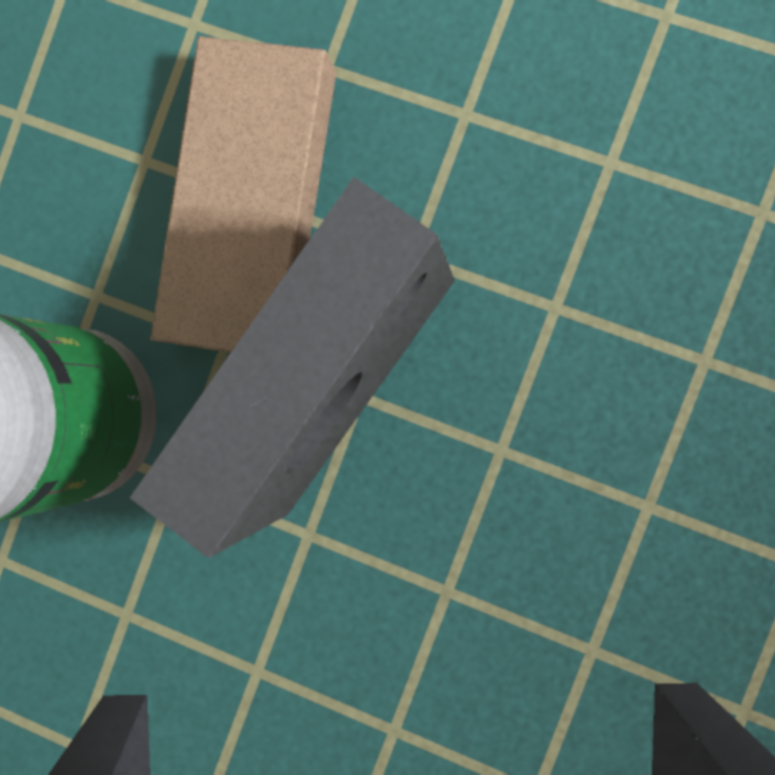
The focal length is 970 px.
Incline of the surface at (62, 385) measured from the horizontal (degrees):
90
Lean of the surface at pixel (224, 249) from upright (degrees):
90
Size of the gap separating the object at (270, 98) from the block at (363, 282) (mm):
4
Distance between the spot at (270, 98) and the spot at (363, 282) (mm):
106
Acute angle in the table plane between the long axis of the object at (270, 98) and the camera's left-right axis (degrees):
81
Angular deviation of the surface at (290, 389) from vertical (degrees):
90
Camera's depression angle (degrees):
83
